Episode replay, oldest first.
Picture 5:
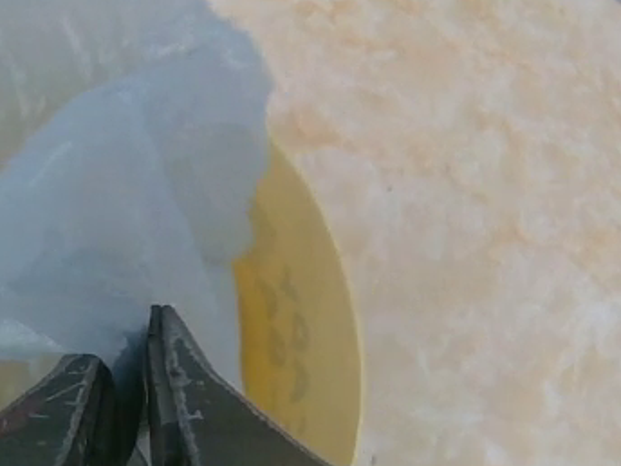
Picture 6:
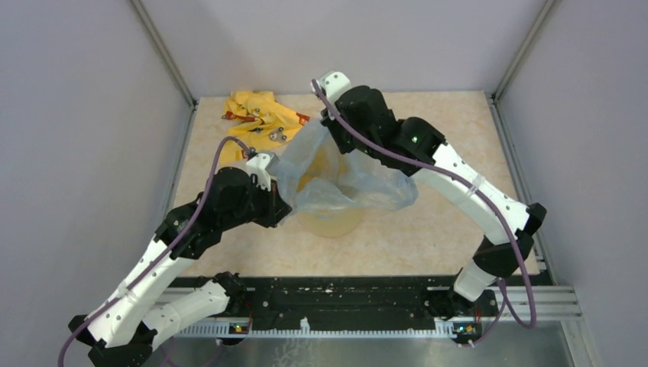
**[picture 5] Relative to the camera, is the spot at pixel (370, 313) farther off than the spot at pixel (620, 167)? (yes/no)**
No

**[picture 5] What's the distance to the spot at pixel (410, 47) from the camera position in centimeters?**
Roughly 58.6 cm

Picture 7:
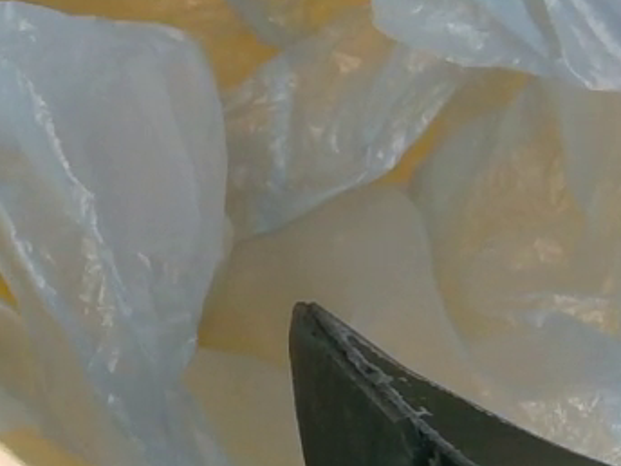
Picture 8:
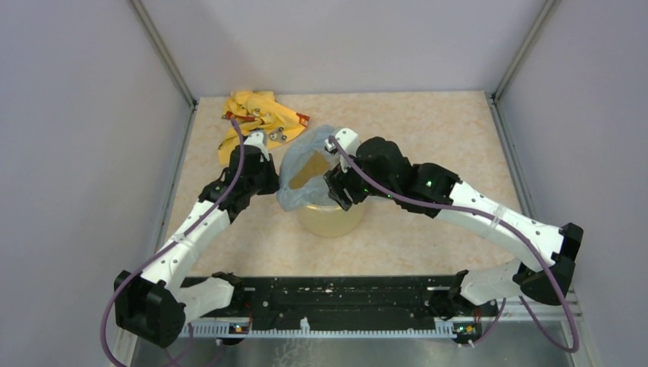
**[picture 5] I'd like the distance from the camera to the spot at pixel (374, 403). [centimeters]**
Roughly 53.1 cm

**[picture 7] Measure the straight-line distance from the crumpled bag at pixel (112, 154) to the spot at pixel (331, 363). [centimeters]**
Roughly 5.8 cm

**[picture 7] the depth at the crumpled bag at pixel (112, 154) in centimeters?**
Roughly 14.6 cm

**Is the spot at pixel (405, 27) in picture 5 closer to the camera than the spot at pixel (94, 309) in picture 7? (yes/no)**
No

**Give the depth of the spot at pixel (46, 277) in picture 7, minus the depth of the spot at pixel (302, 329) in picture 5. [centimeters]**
-15.3 cm

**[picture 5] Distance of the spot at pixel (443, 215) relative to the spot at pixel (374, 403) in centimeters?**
Roughly 13.9 cm

